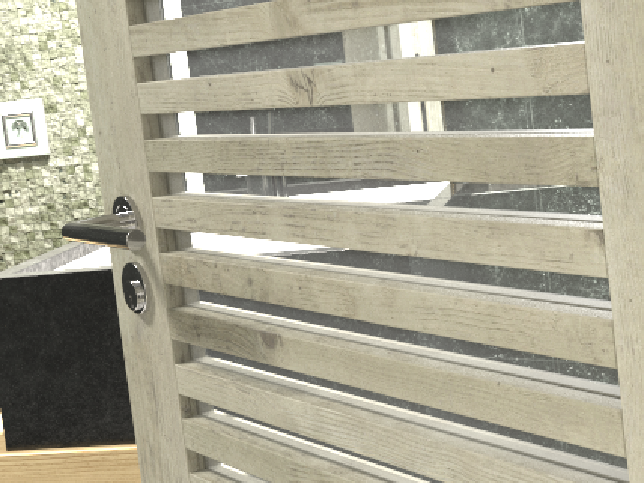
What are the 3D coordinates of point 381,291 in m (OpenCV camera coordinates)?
(0.05, 0.04, 1.16)

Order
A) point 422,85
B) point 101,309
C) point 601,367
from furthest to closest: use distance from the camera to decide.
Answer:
point 101,309 > point 422,85 > point 601,367

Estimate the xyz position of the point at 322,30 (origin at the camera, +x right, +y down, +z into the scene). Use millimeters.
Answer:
(1, -188, 1167)

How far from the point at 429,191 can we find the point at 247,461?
462 millimetres

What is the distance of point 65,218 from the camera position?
3048 mm

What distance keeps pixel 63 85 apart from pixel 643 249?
2.28 m

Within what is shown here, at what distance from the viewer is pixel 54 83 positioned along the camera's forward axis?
2.99 m

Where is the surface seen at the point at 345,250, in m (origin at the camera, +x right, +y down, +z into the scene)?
(0.02, 0.01, 1.24)

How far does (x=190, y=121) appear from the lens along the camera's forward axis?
4.77 ft

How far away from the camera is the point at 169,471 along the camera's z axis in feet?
5.31

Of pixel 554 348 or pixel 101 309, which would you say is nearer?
pixel 554 348

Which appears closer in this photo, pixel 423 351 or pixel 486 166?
pixel 486 166

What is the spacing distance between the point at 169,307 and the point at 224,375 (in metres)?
0.13

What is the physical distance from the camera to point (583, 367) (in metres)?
0.99

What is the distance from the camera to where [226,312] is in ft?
4.80

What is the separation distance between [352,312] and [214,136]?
0.31 m

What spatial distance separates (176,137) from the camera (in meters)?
1.49

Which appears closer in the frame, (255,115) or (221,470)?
(255,115)

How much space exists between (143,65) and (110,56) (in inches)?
2.5

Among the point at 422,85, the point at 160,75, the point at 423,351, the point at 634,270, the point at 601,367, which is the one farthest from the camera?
the point at 160,75

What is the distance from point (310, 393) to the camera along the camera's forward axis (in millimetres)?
1342

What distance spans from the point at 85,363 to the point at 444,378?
1.41 meters

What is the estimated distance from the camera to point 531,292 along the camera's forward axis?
1026 millimetres
